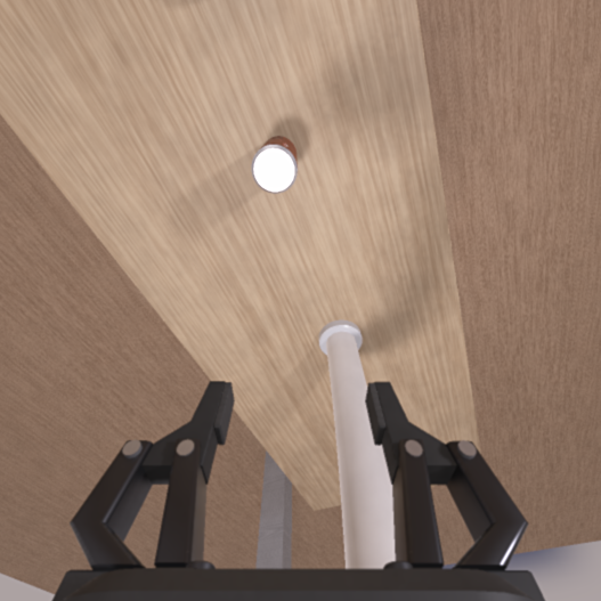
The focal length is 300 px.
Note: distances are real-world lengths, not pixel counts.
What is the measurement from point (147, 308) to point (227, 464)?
4.618 feet

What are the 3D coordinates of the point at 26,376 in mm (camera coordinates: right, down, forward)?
(-1559, 433, 1743)

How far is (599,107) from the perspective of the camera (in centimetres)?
105.7

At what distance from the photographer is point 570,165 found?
1.161 meters

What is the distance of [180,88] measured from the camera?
408 mm

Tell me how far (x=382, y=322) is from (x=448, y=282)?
148 millimetres

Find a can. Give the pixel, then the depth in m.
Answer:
[275,165], 0.339 m

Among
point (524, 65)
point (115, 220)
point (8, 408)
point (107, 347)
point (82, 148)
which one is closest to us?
point (82, 148)

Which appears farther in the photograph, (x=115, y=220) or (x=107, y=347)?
(x=107, y=347)

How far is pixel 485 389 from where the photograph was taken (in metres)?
1.848

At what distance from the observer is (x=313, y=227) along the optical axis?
1.696ft

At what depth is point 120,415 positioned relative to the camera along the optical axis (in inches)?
76.32

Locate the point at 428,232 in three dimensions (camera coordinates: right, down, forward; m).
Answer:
(0.224, -0.120, 0.524)

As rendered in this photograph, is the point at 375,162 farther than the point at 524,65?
No

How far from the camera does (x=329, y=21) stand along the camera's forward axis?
0.372 metres

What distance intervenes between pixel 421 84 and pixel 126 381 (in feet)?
6.424

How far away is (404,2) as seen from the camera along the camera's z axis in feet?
1.192

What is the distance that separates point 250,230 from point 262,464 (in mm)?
2198
